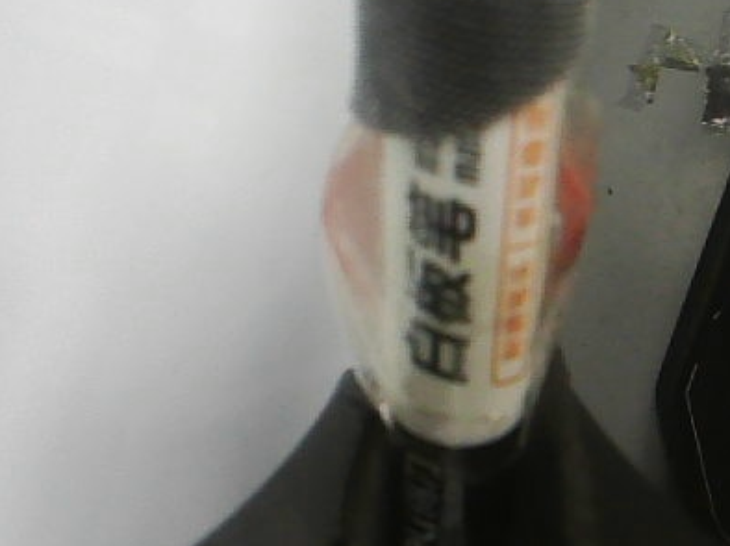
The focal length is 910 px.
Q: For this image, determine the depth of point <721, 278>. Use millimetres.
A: 895 millimetres
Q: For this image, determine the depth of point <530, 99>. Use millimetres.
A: 74 millimetres
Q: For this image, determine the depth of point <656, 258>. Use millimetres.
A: 977 millimetres
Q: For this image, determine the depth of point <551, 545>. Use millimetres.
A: 88 millimetres
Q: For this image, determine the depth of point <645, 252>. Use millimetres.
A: 979 millimetres
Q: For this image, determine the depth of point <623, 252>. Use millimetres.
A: 985 millimetres
